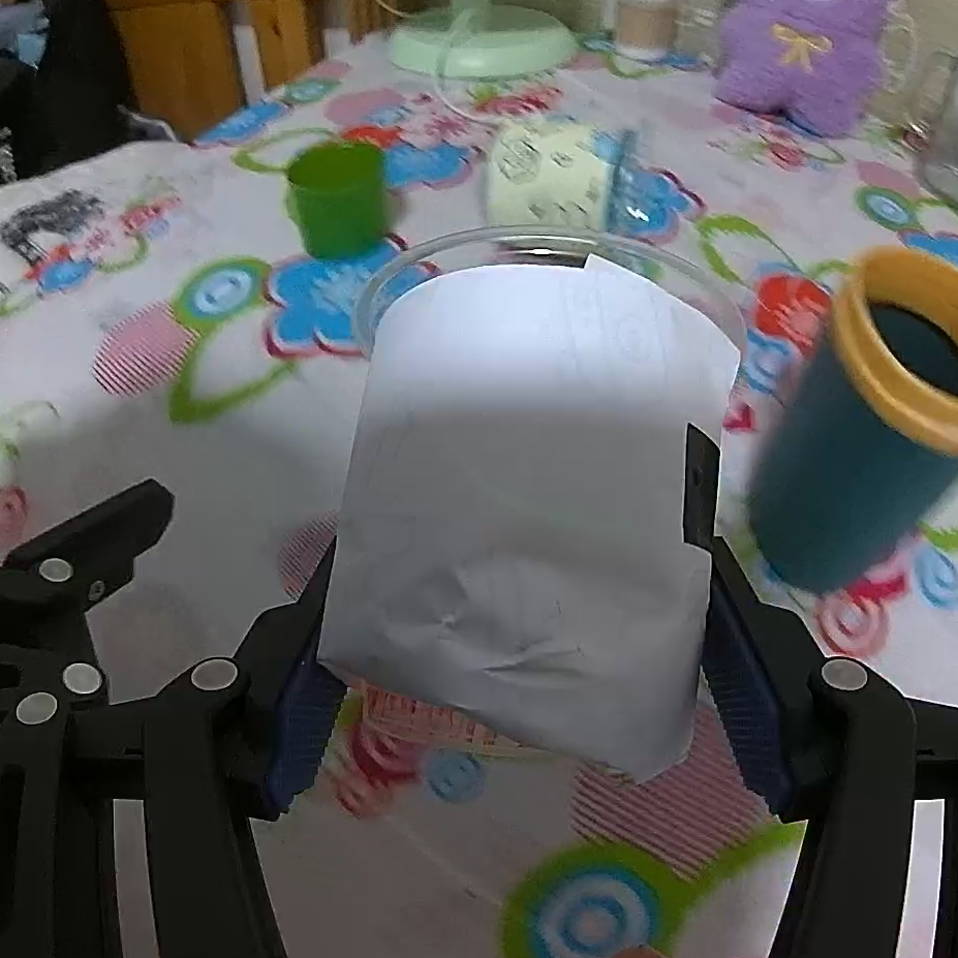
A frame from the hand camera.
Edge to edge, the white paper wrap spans 1.9 inches.
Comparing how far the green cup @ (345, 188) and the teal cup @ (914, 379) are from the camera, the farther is the green cup.
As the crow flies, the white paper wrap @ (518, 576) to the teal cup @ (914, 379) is 4.2 inches.
